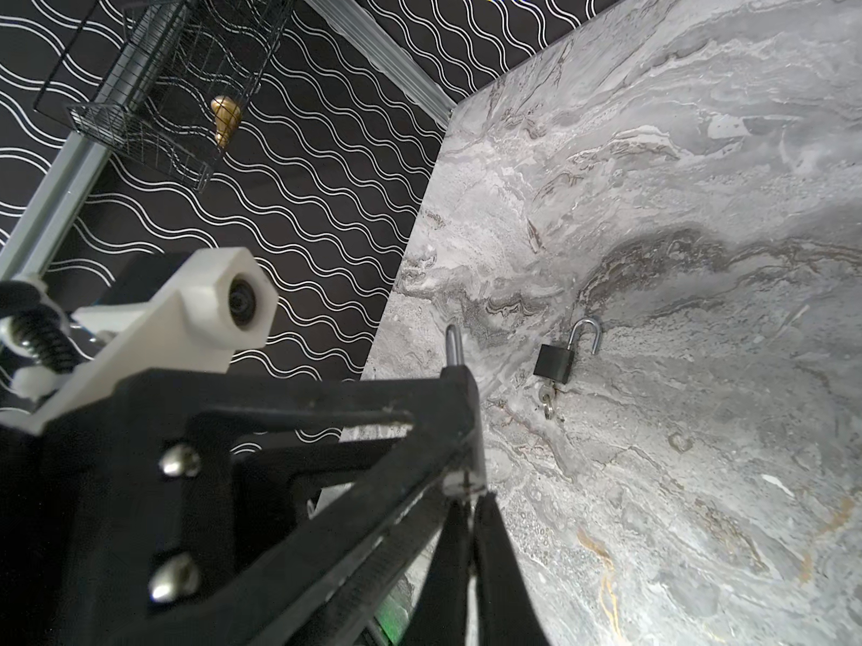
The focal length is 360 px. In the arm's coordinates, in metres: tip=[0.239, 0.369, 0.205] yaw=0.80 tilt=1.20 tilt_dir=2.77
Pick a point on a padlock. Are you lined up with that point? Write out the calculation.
Padlock: at (554, 359)
Going straight down, the gripper lands at: (470, 520)
Error right in the image ≈ -0.075 m (measured in the arm's xy plane; from this camera angle, the point appears right of the landing spot)
Error up in the image ≈ 0.131 m
Image right, in the arm's axes = (cos(yaw), sin(yaw)) = (cos(0.80), sin(0.80)) = (0.697, 0.717)
Image up, in the arm's axes = (-sin(yaw), cos(yaw)) = (-0.717, 0.697)
Move = error right · image right + error up · image up = -0.075 · (0.697, 0.717) + 0.131 · (-0.717, 0.697) = (-0.146, 0.038) m
Goal = tip + move = (0.239, 0.369) + (-0.146, 0.038) = (0.093, 0.407) m
Length of the move = √((-0.146)² + 0.038²) = 0.151 m
Lined up (within 0.02 m)? 0.151 ≥ 0.02, so no
